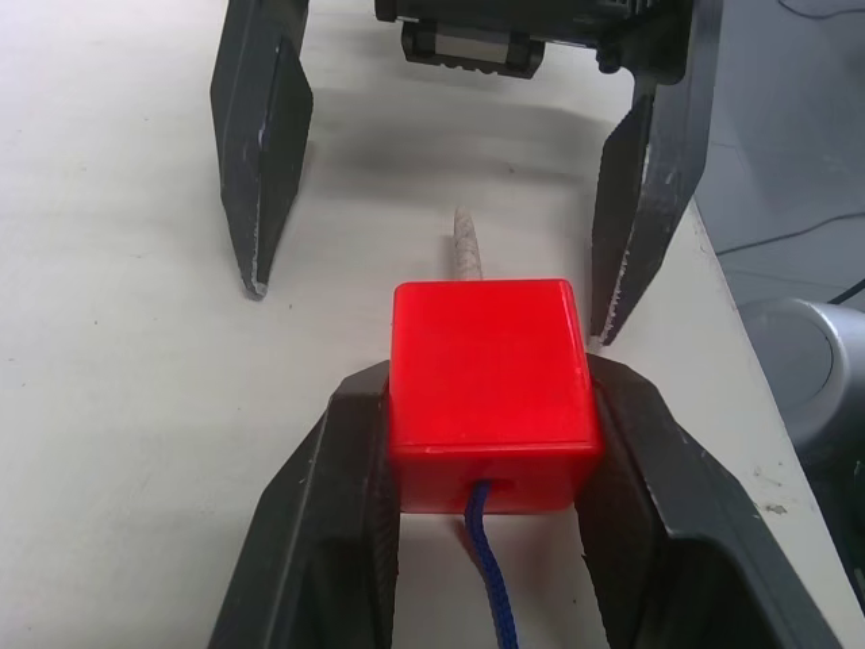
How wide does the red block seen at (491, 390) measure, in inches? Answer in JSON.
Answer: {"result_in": 1.1}
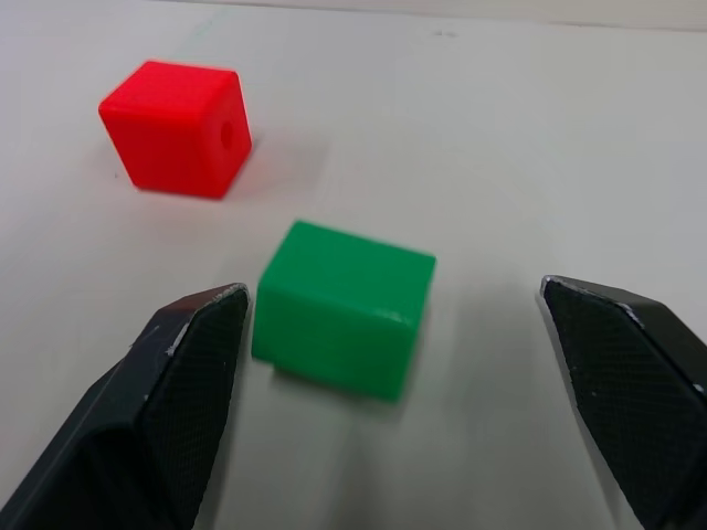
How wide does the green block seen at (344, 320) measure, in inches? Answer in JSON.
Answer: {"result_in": 1.2}
